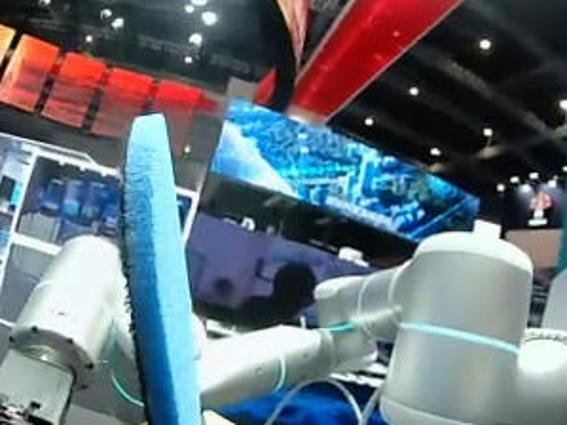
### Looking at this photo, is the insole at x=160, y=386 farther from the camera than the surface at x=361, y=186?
no

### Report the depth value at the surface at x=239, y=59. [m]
around 6.302 m

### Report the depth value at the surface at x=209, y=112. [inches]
around 256.8 in

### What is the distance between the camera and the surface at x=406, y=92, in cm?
around 649.2 cm

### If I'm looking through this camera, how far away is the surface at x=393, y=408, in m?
around 0.306 m

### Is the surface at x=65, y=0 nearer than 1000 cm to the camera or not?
yes

